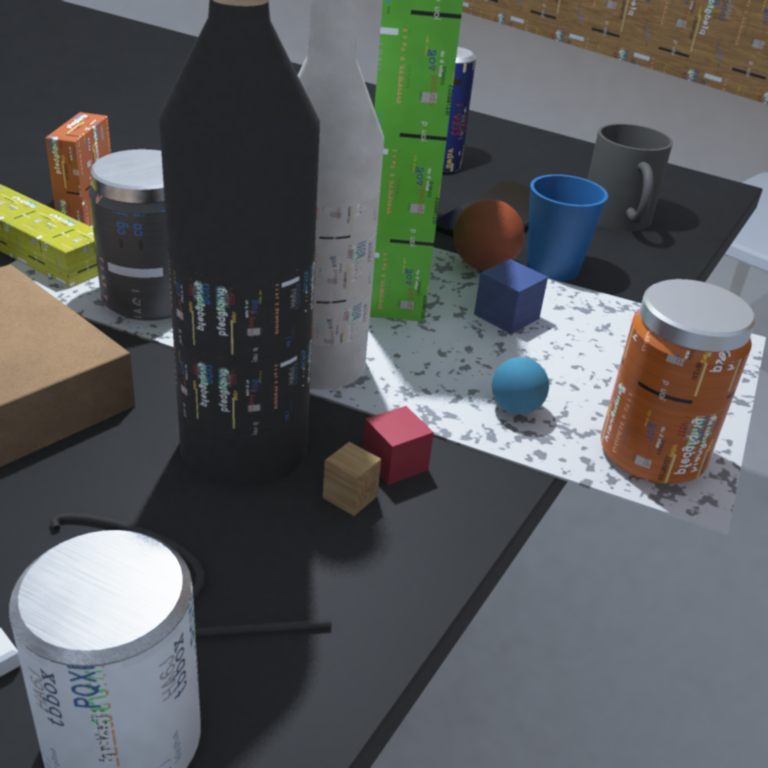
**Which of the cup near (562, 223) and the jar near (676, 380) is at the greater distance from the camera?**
the cup

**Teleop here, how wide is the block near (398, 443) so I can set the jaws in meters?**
roughly 0.044m

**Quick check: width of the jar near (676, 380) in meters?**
roughly 0.075m

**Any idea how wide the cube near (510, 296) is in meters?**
roughly 0.062m

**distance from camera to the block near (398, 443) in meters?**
roughly 0.600m

